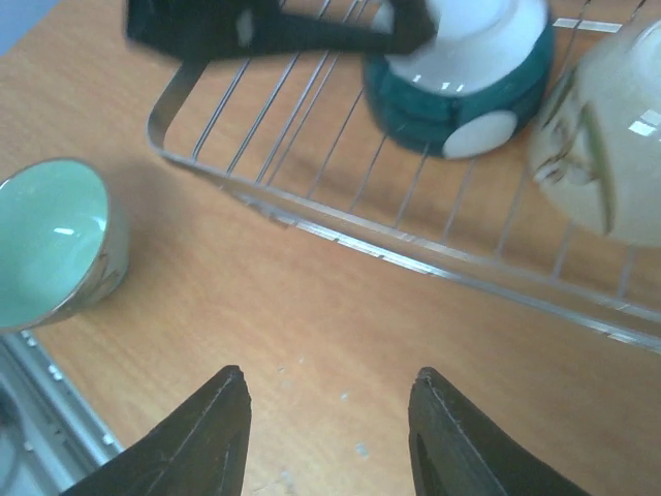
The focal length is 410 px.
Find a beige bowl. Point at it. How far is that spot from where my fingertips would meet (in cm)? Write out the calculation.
Where the fingertips would meet: at (330, 388), depth ≈ 9.5 cm
Beige bowl: at (595, 142), depth ≈ 18.1 cm
Forward = object depth − fingertip depth = 18.1 − 9.5 = 8.6 cm
Right of the fingertips ≈ 12.0 cm
Down from the fingertips ≈ -8.0 cm
Straight-line distance = √(forward² + right² + down²) = √(8.6² + 12.0² + (-8.0)²) = 16.8 cm
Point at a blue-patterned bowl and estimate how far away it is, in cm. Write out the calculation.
Location: (452, 100)
Edge pixels: (364, 79), (547, 79)
Size in the image = 547 − 364 = 183 px
Real size ≈ 9.8 cm
Depth = focal length × real size / size in the image = 410 × 9.8 / 183 = 22.0 cm
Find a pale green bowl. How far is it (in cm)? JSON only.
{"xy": [63, 229], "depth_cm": 30.3}
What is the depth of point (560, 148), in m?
0.20
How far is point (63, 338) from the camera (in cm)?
29.5
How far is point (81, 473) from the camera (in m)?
0.25
